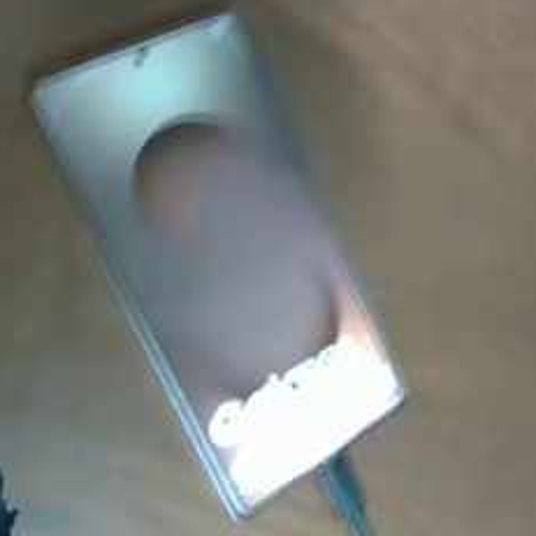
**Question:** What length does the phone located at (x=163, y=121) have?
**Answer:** roughly 16.3cm

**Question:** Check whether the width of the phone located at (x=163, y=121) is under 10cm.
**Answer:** yes

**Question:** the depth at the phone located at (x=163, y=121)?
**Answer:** roughly 25.2cm

